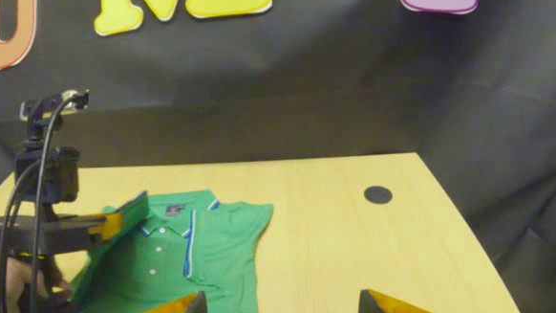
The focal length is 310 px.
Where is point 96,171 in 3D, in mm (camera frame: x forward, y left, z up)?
(677, 460, -42)

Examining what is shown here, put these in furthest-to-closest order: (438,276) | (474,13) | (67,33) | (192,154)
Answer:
1. (192,154)
2. (67,33)
3. (474,13)
4. (438,276)

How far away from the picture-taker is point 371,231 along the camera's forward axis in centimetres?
47.6

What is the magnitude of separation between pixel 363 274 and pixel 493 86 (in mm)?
486

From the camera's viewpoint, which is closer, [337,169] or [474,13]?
[474,13]

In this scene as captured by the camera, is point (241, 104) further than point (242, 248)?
Yes

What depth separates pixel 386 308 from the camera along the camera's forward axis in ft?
0.38

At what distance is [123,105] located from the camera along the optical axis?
56.6 centimetres

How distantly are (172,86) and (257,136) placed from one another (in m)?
0.21

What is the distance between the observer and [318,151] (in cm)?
67.7

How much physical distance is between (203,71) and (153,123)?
175 mm

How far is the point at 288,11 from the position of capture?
45.8cm

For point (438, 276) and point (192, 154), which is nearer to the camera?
point (438, 276)

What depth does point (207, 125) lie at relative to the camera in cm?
61.1

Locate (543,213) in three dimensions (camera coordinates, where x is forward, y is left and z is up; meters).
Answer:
(0.570, -0.700, -0.169)

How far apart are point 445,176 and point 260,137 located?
0.45m

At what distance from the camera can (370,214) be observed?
1.688 ft

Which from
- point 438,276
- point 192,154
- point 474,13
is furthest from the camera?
point 192,154

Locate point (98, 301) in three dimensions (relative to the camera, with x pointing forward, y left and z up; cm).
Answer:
(34.4, 26.2, -23.6)

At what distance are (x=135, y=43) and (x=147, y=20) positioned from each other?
56mm

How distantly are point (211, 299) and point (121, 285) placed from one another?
0.473 ft

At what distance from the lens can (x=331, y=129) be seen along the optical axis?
0.63 metres

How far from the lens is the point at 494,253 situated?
70.1 cm
